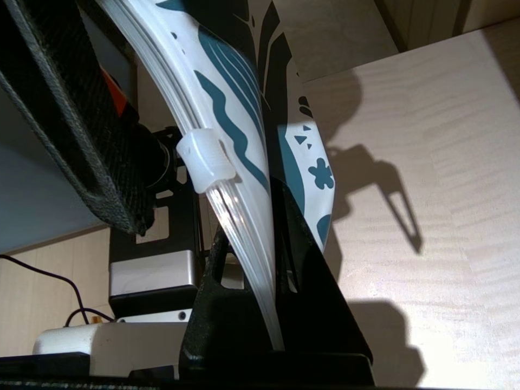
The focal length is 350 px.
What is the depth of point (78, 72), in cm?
7.5
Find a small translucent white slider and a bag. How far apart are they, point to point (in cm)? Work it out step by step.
Small translucent white slider: pixel (205, 159), depth ≈ 6.6 cm
Bag: pixel (237, 124), depth ≈ 7.7 cm
Offset in the image plane ≈ 1.1 cm
Depth offset = 7.7 − 6.6 = 1.1 cm
Distance = √(offset in the image plane² + depth offset²) = √(1.1² + 1.1²) = 1.6 cm
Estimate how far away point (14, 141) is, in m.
0.908
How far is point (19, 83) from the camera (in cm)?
7.0
